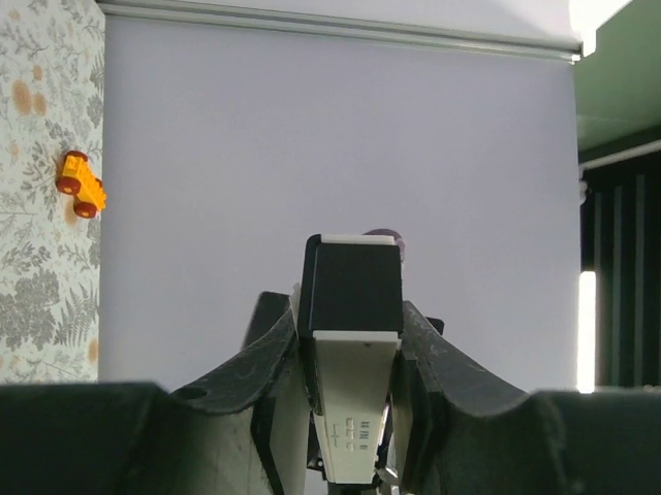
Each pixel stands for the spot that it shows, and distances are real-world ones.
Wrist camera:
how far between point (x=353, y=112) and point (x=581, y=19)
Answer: 495 mm
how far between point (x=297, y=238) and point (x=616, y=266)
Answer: 2040 mm
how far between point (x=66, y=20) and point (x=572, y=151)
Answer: 946 mm
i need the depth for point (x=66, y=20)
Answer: 667 mm
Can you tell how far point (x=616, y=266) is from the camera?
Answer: 2187 mm
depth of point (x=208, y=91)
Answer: 851 mm
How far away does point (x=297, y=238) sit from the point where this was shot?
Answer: 859 mm
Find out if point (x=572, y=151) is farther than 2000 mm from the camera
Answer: no
